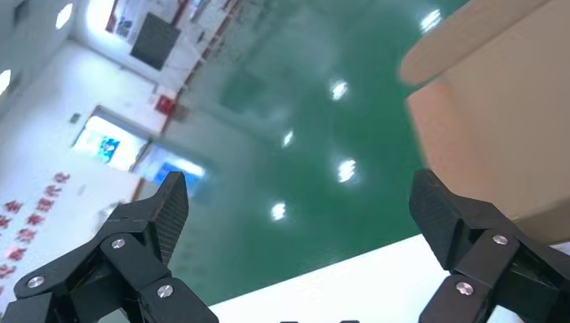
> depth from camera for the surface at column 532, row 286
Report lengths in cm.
9.4
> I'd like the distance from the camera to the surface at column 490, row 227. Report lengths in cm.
10.7
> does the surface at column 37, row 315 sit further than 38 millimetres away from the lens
yes
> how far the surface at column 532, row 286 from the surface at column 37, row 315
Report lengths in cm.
12.0
